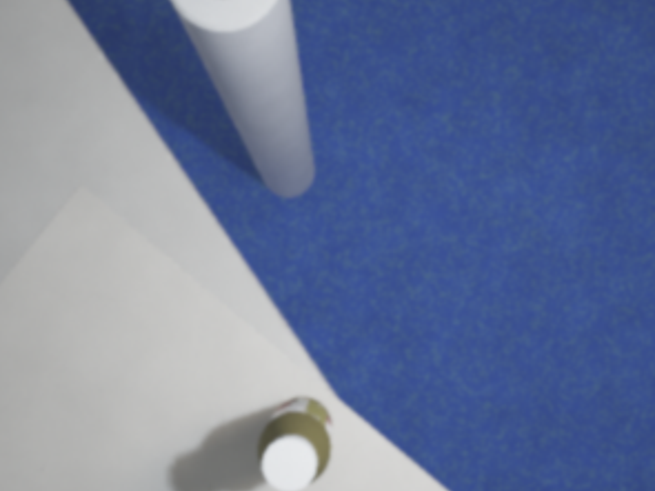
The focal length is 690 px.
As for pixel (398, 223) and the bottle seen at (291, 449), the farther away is pixel (398, 223).
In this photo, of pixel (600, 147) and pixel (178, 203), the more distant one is pixel (600, 147).
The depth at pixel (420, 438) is 116 cm.
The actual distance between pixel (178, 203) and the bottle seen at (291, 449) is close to 24 cm.
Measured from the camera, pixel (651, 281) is 118 cm away.
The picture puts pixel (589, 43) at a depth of 123 cm.
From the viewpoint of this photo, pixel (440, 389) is 117 cm away.
